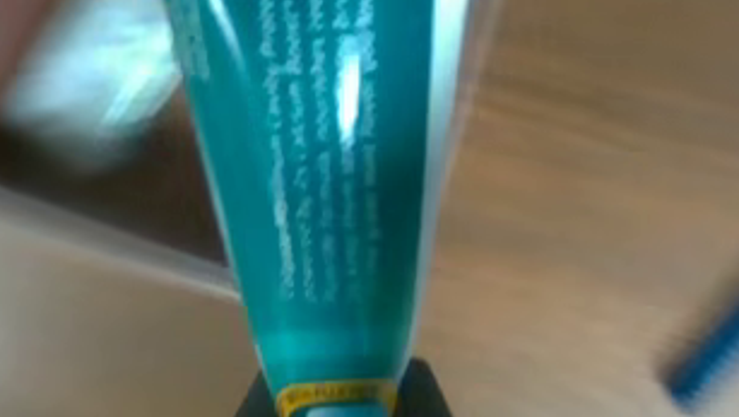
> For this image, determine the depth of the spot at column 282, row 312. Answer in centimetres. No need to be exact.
I'd estimate 7 centimetres.
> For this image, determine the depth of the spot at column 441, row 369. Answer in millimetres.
349 millimetres from the camera.
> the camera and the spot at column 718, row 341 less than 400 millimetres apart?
Yes
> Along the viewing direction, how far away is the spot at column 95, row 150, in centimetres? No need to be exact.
I'd estimate 36 centimetres.
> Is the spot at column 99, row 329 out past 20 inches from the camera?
No
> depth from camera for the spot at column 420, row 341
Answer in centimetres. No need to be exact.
Estimated at 35 centimetres.
